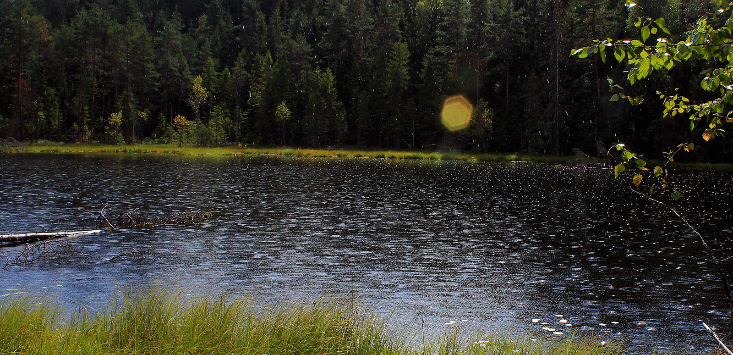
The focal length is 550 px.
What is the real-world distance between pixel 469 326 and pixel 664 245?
1210 cm

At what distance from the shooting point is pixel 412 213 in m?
27.4

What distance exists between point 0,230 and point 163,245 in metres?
6.38

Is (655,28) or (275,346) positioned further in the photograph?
(275,346)

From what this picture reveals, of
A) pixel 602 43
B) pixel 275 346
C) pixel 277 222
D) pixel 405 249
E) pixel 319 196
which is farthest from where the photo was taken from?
pixel 319 196

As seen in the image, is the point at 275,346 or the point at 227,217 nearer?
the point at 275,346

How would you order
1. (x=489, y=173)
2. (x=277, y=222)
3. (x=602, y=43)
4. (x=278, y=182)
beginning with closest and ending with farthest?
(x=602, y=43)
(x=277, y=222)
(x=278, y=182)
(x=489, y=173)

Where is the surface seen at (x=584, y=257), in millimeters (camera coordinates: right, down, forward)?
(6979, 2570, 17719)

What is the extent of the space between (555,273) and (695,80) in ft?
168

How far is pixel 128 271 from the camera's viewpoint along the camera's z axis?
48.1 feet

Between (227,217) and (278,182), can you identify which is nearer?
(227,217)

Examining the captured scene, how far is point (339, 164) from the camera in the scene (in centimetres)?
6456

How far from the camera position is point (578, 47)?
2963 inches

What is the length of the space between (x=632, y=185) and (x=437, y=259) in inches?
1222

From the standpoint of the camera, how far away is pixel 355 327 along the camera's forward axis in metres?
8.50

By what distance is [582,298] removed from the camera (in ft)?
43.5

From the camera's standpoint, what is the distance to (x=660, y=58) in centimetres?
507

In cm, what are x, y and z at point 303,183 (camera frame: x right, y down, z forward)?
(-467, 46, 4109)

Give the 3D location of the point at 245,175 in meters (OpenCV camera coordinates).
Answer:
(-10.32, -0.18, 47.38)

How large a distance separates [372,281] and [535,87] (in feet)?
219

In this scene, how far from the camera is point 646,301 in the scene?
43.0ft

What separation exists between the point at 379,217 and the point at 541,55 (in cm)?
6158

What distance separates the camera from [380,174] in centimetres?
5066
